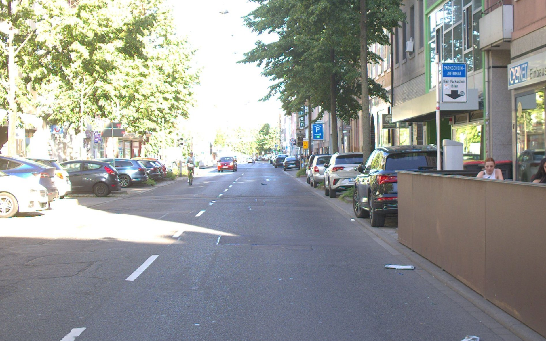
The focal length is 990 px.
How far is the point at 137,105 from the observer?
5228cm

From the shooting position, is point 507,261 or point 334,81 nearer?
point 507,261

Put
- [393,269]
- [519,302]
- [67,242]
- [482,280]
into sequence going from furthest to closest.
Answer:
[67,242], [393,269], [482,280], [519,302]

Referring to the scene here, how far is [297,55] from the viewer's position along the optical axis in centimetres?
4118

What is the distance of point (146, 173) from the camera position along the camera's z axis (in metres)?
49.5

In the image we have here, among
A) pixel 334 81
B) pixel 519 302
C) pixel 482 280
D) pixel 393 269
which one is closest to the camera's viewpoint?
pixel 519 302

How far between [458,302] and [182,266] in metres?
3.97

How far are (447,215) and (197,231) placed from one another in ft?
22.4

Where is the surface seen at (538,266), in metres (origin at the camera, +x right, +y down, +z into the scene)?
(2.27, 0.82, 8.44)

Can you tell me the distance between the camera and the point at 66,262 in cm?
1392

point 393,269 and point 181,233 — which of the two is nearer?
point 393,269

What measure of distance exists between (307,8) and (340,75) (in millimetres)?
12100

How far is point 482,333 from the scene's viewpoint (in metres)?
8.59

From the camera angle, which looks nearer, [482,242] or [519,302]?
[519,302]

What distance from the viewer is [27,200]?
24746mm

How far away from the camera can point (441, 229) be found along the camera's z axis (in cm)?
1328

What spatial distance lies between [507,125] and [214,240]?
44.8 feet

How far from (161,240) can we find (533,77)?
11.2 meters

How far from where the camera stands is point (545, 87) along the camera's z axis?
925 inches

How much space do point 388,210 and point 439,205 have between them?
6.13 m

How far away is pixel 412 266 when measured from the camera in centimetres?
1346

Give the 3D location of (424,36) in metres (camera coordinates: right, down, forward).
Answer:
(6.36, -5.59, 41.28)

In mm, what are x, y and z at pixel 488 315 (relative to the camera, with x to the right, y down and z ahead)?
(2076, 1393, 9512)
